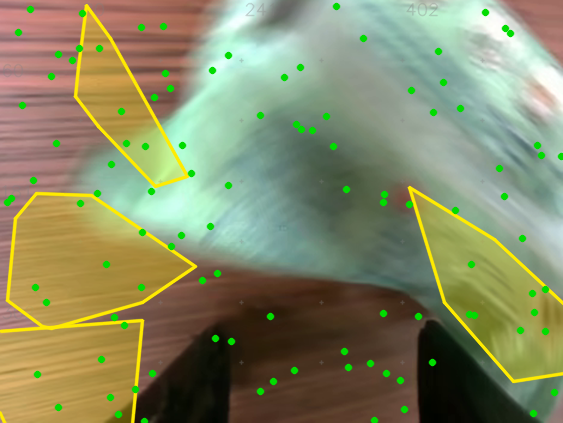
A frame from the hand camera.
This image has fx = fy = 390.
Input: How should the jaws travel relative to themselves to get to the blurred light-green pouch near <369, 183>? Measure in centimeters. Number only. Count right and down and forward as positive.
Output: 1.0, -3.3, 2.2
